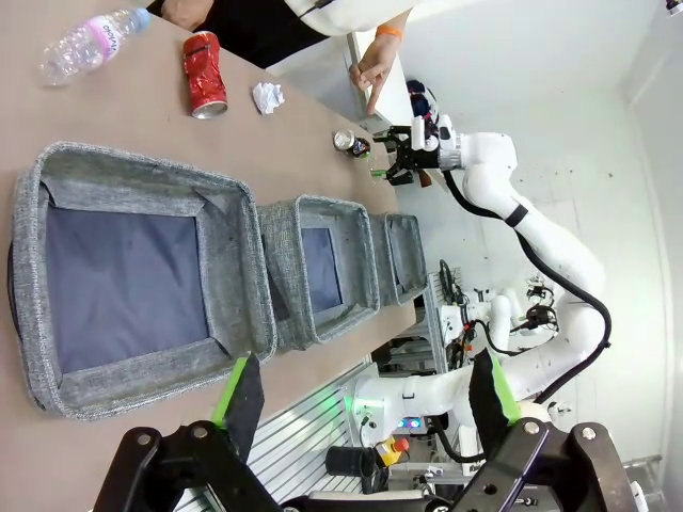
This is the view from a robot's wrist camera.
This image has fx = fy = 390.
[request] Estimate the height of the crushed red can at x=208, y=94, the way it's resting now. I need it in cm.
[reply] Roughly 4.9 cm
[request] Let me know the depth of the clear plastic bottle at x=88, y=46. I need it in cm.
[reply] Roughly 29.8 cm
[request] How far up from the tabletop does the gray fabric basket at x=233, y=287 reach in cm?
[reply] Roughly 8.2 cm
